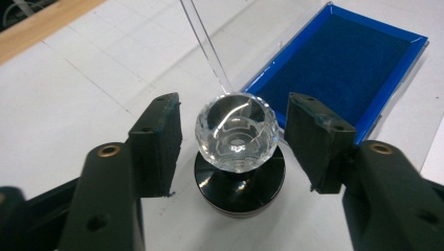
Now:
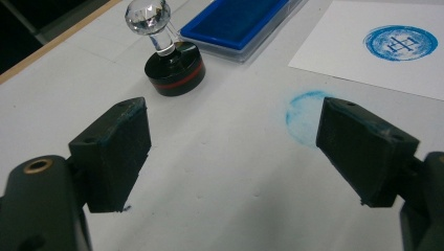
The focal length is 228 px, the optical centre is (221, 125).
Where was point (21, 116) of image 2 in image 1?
out of view
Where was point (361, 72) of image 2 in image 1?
out of view
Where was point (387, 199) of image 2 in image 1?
on the gripper
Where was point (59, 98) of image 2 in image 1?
[39, 163]
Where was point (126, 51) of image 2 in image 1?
[144, 93]
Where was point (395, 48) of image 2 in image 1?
out of view
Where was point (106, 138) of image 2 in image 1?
on the gripper
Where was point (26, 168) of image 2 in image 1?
on the gripper
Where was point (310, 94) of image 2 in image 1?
out of view
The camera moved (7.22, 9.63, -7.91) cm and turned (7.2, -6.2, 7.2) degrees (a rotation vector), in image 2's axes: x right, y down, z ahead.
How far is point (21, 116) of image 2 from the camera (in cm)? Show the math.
Same point in image 1: out of view, so can't triangulate
Depth ≈ 25.1 cm
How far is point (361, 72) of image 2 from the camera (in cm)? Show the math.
Same point in image 1: out of view, so can't triangulate
Depth ≈ 16.8 cm
